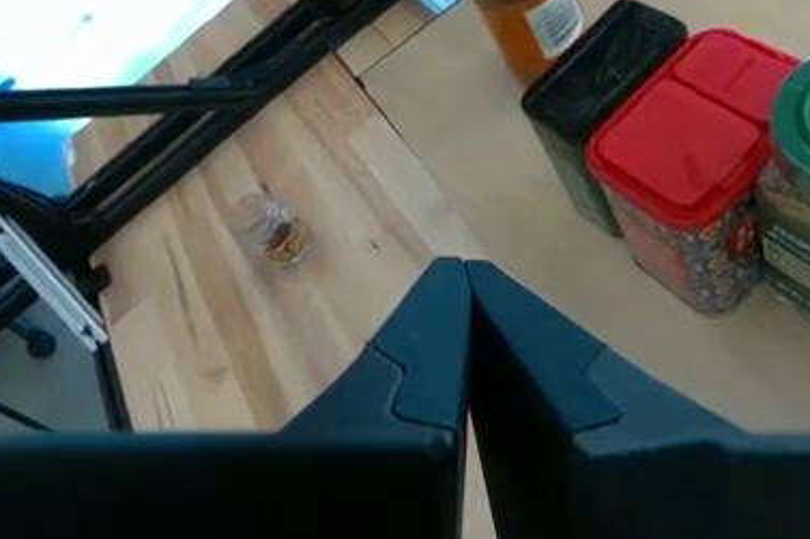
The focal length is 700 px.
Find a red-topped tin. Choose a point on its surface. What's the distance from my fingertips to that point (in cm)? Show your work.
Where the fingertips would meet: pixel (468, 287), depth ≈ 10.9 cm
Red-topped tin: pixel (680, 147), depth ≈ 21.5 cm
Ahead = object depth - fingertip depth = 21.5 - 10.9 = 10.6 cm
Right of the fingertips ≈ 7.6 cm
Down from the fingertips ≈ -2.5 cm
Distance = sqrt(ahead^2 + right^2 + down^2) = sqrt(10.6^2 + 7.6^2 + (-2.5)^2) = 13.3 cm
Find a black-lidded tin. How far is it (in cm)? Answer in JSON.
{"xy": [637, 35], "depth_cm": 24.5}
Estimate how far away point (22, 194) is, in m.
0.635
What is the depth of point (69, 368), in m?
1.611
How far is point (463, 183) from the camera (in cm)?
34.6
